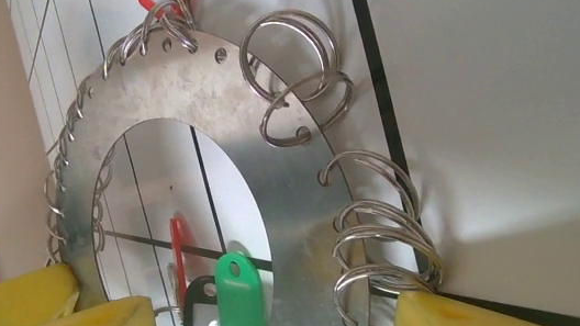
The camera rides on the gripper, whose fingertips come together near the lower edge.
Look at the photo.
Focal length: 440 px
Work out how far the gripper fingertips are from the green-headed key seen at (238, 310). Answer in inches. A rough figure will do.
Answer:
Roughly 3 inches
